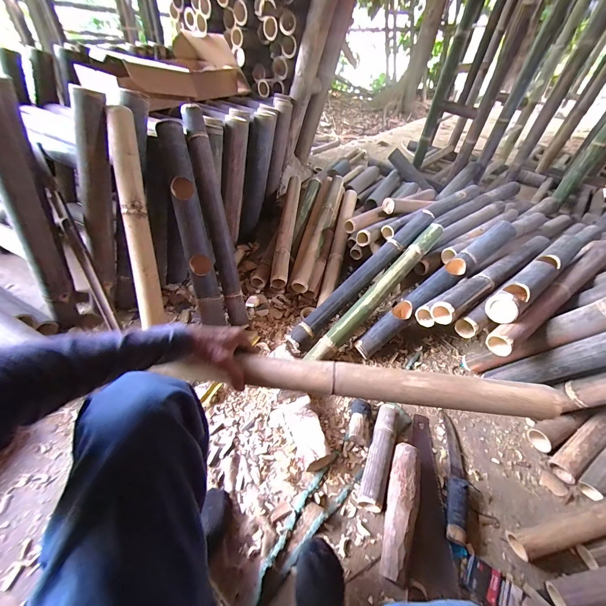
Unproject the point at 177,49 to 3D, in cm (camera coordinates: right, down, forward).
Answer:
(-52.8, -107.0, 124.9)

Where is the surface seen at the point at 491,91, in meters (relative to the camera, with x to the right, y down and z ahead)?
(0.881, -0.987, 1.382)

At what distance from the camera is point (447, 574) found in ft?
1.934

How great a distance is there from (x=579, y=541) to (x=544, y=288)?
54.9 centimetres

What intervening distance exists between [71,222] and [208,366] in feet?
2.083

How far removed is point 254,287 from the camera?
1073 mm

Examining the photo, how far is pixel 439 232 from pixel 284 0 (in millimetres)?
993

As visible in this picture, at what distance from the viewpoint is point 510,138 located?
6.032 ft

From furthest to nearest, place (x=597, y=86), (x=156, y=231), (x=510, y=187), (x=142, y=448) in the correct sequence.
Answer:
1. (x=597, y=86)
2. (x=510, y=187)
3. (x=156, y=231)
4. (x=142, y=448)

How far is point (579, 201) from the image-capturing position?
5.579ft

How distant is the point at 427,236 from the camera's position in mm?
982

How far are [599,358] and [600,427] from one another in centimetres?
24.3

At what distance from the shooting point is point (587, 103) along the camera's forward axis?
1.714 meters

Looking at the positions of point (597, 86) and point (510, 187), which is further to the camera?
point (597, 86)

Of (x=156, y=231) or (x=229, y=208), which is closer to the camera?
(x=156, y=231)

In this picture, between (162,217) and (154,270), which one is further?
(162,217)

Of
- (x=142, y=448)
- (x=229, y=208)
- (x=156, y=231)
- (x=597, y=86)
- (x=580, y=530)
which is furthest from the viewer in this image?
(x=597, y=86)

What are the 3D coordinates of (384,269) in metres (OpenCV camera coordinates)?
(0.273, -0.111, 0.991)

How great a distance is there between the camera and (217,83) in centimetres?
117.6

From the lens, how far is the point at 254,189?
1179mm

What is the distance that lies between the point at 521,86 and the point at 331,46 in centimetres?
88.8

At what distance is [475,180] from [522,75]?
1.495 ft

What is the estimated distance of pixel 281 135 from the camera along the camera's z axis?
1.228 m
